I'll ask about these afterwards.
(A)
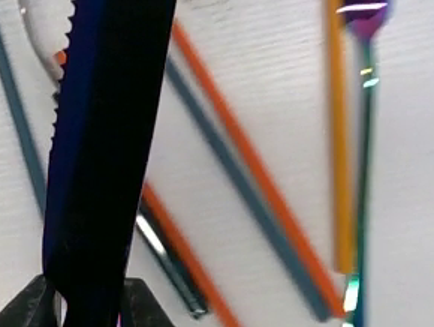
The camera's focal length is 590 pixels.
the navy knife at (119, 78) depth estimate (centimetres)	12.0
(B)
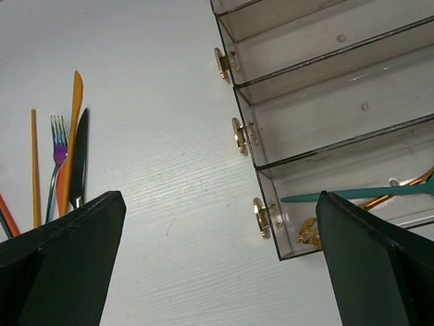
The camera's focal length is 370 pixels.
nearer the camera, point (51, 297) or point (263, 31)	point (51, 297)
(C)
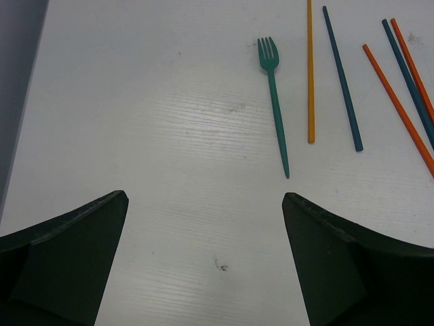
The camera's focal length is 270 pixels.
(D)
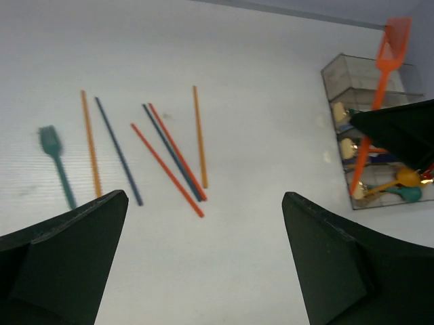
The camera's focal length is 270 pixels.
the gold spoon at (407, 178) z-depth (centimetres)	56.1
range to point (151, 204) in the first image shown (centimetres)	24.3
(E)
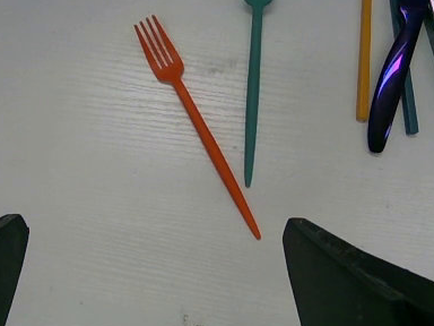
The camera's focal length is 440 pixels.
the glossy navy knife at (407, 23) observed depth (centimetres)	32.2
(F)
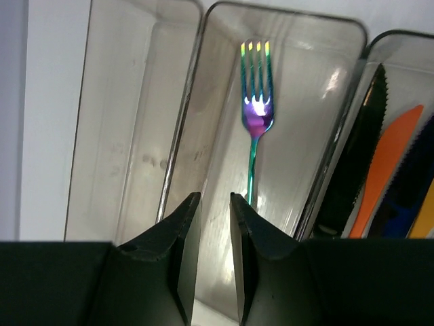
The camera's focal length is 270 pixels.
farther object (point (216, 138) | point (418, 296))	point (216, 138)
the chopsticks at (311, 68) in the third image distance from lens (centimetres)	32.0
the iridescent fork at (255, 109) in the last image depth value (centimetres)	18.9
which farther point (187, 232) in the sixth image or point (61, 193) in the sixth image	point (61, 193) in the sixth image
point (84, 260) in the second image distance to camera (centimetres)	11.0
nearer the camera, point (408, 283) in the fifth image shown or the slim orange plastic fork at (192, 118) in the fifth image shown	point (408, 283) in the fifth image shown
